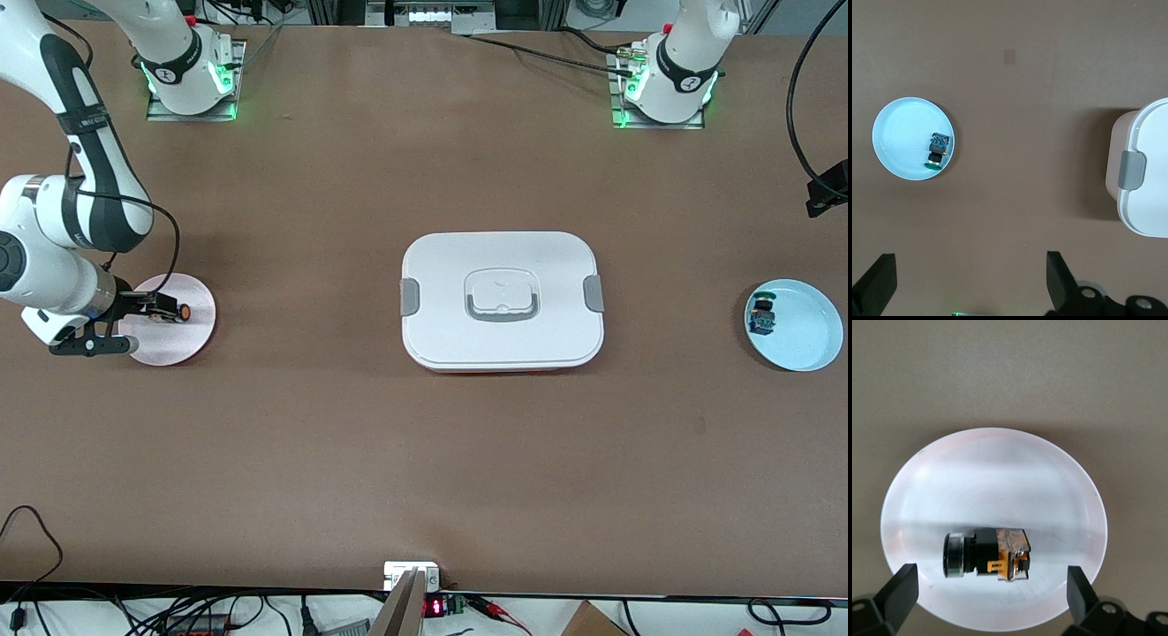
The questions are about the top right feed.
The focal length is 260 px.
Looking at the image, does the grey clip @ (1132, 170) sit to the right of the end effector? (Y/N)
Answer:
Y
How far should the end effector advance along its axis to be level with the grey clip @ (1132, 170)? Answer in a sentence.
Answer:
Only counting the approach direction, the grey clip @ (1132, 170) is forward of the fingertip plane by 10.0 in.
